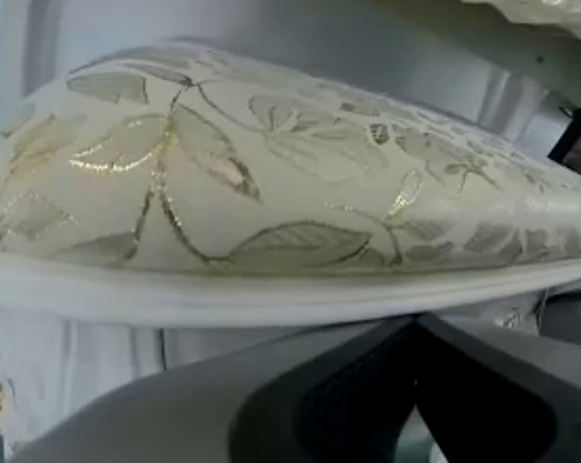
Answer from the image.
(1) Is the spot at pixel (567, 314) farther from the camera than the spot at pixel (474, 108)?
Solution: No
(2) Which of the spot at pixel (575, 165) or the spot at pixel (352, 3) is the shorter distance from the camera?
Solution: The spot at pixel (352, 3)
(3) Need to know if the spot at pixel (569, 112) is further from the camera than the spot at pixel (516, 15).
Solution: Yes
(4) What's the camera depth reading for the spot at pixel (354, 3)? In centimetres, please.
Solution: 40.8cm
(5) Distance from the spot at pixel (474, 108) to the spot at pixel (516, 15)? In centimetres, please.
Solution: 49.9cm
